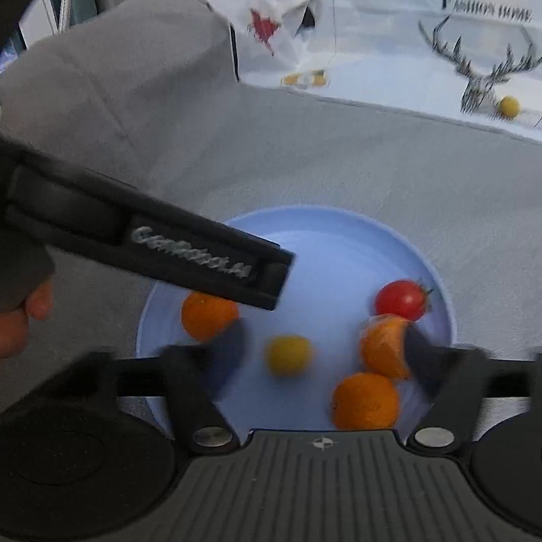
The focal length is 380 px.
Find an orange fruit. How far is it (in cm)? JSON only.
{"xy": [365, 400], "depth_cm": 17.6}
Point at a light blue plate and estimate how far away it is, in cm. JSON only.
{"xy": [346, 254], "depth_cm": 27.1}
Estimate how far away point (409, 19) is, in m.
0.462
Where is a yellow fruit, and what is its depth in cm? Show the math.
Position in the image: (290, 354)
Opposite edges: (266, 357), (312, 354)
Span in the image = sqrt((312 - 266)^2 + (357 - 354)^2) = 46 px
Actual span ≈ 2.7 cm
Distance from the camera = focal length * actual span / span in the image = 380 * 2.7 / 46 = 22.3 cm
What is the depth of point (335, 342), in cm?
22.8
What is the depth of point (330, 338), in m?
0.231
